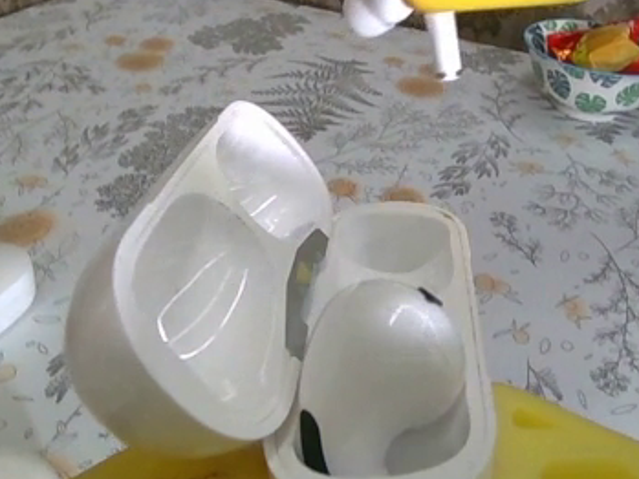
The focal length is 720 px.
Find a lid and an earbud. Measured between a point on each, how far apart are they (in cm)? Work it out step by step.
Lid: pixel (184, 368), depth: about 5.6 cm
Earbud: pixel (383, 362), depth: about 6.1 cm
Gap in the image plane: about 1.6 cm
Depth gap = 6.1 - 5.6 = 0.5 cm
Straight-line distance = sqrt(gap in the image plane^2 + depth gap^2) = sqrt(1.6^2 + 0.5^2) = 1.7 cm
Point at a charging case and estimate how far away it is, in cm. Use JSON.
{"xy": [196, 302], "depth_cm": 6.5}
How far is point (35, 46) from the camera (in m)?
0.616
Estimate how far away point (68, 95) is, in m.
0.539
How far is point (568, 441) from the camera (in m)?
0.072
